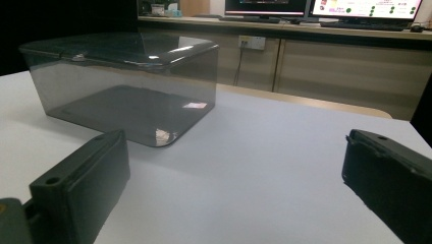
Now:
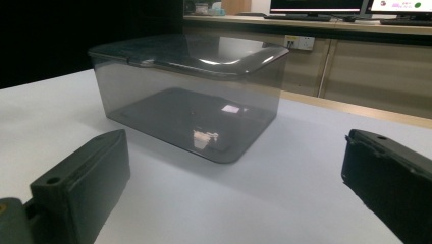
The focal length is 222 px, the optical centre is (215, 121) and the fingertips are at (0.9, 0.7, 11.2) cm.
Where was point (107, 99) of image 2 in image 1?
[45, 96]
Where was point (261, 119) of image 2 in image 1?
[197, 108]
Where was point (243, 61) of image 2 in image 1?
[169, 53]
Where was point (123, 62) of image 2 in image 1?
[57, 58]
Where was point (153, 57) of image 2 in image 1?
[85, 52]
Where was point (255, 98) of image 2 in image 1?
[186, 87]
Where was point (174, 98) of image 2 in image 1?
[118, 94]
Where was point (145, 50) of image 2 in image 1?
[78, 46]
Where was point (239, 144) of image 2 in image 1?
[173, 130]
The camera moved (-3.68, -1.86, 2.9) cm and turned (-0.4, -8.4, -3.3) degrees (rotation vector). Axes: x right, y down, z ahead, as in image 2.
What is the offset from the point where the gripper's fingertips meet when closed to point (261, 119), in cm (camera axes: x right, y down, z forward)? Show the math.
In image 1: (197, 108)
Lens distortion: small
Without the rotation = (197, 108) rotated by (0.4, 8.4, 3.3) degrees = (230, 106)
Parallax in x = 230 - 261 = -31 px
Pixels from centre = 230 - 215 = 15 px
Depth = (focal length * move right - pixels from centre * move ahead) / parallax = (222 * (-3.68) - 15 * 2.9) / (-31) = (-816.96 - 43.5) / (-31) = -860.46 / (-31) = 27.8 cm
Right of the camera = (x - centre x) * depth / focal length = (261 - 215) * 27.8 / 222 = 5.8 cm
Down from the camera = (y - centre y) * depth / focal length = (119 - 121) * 27.8 / 222 = -0.3 cm
Offset = (right, down, depth) - fingertips = (5.8, -0.3, 27.8) - (0.9, 0.7, 11.2) = (4.9, -1.0, 16.6) cm
Would the fingertips close on that exact spot? no
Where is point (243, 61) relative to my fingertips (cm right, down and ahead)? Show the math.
In image 1: (169, 53)
Lens distortion: small
Without the rotation = (169, 53) rotated by (0.4, 8.4, 3.3) degrees = (206, 51)
Parallax in x = 206 - 243 = -37 px
Pixels from centre = 206 - 215 = -9 px
Depth = (focal length * move right - pixels from centre * move ahead) / parallax = (222 * (-3.68) - (-9) * 2.9) / (-37) = (-816.96 - (-26.1)) / (-37) = -790.86 / (-37) = 21.4 cm
Right of the camera = (x - centre x) * depth / focal length = (243 - 215) * 21.4 / 222 = 2.7 cm
Down from the camera = (y - centre y) * depth / focal length = (61 - 121) * 21.4 / 222 = -5.8 cm
Offset = (right, down, depth) - fingertips = (2.7, -5.8, 21.4) - (0.9, 0.7, 11.2) = (1.8, -6.5, 10.2) cm
Would the fingertips close on that exact spot? no
